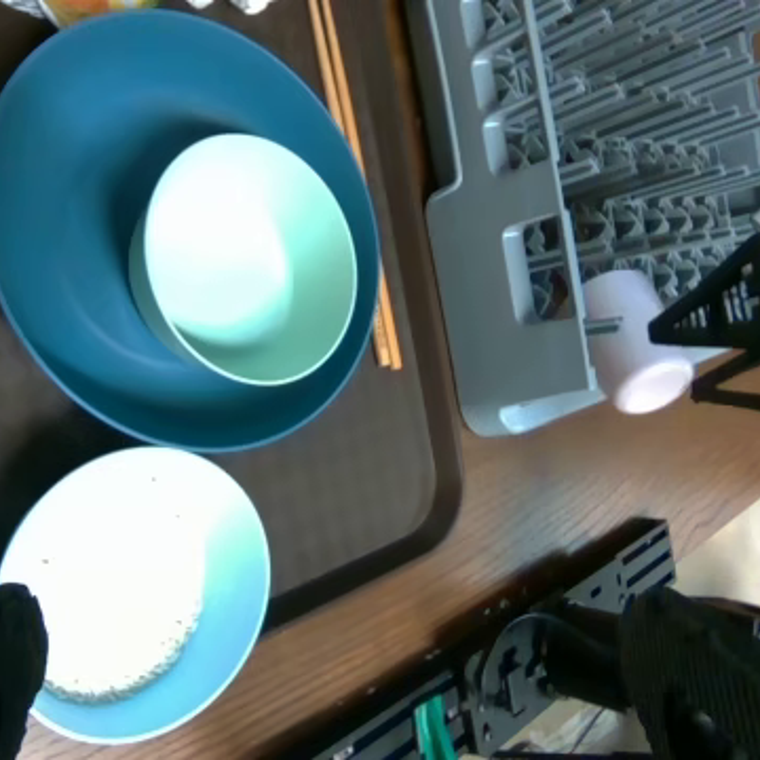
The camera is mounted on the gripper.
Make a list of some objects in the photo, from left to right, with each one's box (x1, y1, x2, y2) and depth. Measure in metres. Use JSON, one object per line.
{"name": "light blue bowl", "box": [8, 448, 270, 745], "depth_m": 0.328}
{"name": "mint green cup", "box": [129, 135, 359, 386], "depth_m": 0.368}
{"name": "wooden chopstick", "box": [308, 0, 401, 369], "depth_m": 0.431}

